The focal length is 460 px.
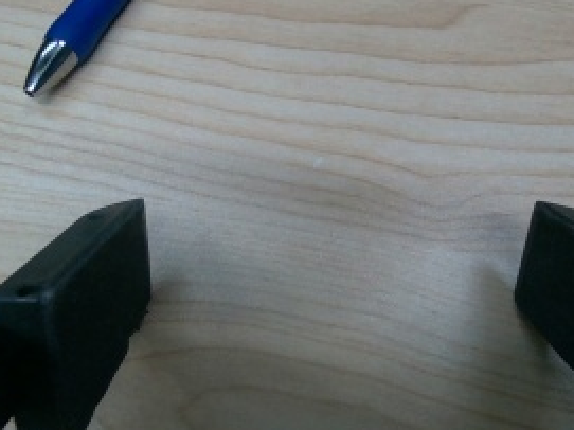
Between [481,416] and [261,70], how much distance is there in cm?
10.2

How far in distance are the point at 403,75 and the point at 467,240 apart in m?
0.052

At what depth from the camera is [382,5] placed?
14.4 cm

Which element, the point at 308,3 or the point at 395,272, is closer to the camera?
the point at 395,272

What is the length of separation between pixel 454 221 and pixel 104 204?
86 millimetres

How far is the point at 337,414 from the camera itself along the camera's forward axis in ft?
0.314

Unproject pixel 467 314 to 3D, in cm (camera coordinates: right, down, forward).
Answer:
(4.0, 2.2, 10.3)

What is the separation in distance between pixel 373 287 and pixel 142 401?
56mm

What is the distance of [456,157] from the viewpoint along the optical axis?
0.120m

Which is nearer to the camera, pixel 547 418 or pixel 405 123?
pixel 547 418

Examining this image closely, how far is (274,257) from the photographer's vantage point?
108mm

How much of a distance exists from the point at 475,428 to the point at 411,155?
0.065 metres

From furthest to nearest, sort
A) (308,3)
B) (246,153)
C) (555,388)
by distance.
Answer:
(308,3), (246,153), (555,388)

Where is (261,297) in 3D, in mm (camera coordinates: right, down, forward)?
(-6, 19, 105)

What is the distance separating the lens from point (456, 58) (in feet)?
0.440

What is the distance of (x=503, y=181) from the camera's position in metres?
0.117

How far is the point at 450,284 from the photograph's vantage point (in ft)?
0.347

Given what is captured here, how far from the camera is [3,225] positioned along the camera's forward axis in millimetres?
112

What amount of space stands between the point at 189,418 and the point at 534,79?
0.417 feet

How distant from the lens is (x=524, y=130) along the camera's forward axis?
123mm

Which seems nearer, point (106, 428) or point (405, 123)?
point (106, 428)

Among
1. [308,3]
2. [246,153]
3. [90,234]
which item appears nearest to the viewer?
[90,234]

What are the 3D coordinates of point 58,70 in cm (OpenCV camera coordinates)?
(-6.2, -3.9, 12.4)
